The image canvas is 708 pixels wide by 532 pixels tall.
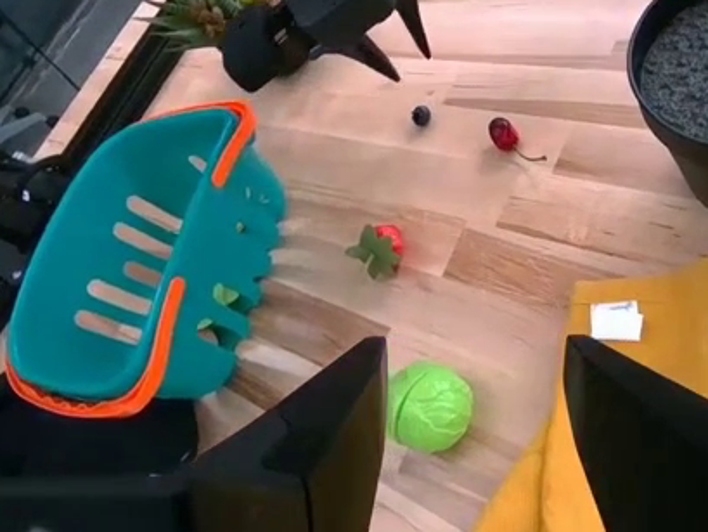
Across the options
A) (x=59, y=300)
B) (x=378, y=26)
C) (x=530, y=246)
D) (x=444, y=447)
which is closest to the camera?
(x=444, y=447)

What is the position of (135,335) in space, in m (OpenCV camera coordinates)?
(-0.180, 0.058, 0.500)

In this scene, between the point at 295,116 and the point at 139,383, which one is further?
the point at 295,116

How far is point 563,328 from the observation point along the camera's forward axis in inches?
12.38

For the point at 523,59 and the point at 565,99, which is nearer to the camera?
the point at 565,99

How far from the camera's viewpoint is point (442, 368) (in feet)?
1.032

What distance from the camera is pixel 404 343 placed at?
0.370 meters

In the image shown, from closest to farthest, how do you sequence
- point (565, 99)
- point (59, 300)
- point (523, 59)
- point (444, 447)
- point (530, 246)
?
point (444, 447) → point (530, 246) → point (565, 99) → point (523, 59) → point (59, 300)

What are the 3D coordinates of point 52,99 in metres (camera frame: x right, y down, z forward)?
(-1.579, -0.883, 3.199)

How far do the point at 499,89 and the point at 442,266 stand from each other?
0.494 feet

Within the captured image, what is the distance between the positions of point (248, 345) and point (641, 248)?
290 mm

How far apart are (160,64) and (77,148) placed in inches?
5.48

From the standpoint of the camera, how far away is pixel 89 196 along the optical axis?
1.579 feet

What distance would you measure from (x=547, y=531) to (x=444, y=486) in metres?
0.073

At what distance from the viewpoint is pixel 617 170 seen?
33.7cm

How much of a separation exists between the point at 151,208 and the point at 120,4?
345.5 centimetres

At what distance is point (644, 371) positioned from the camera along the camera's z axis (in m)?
0.083

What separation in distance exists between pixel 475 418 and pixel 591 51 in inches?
10.78

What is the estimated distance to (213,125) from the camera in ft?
1.506

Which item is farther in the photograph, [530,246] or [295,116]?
[295,116]

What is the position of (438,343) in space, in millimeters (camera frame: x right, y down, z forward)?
(55, 50, 355)

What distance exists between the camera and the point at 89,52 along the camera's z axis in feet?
10.972

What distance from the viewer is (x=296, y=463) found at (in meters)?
0.062
